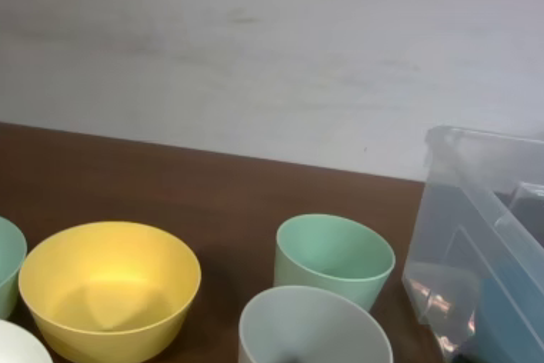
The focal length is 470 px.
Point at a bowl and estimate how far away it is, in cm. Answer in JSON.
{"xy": [110, 275], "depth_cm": 36.9}
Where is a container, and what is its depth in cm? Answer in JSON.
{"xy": [539, 207], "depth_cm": 39.5}
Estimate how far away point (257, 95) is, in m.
0.58
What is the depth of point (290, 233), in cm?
33.0
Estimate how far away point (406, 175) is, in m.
0.62
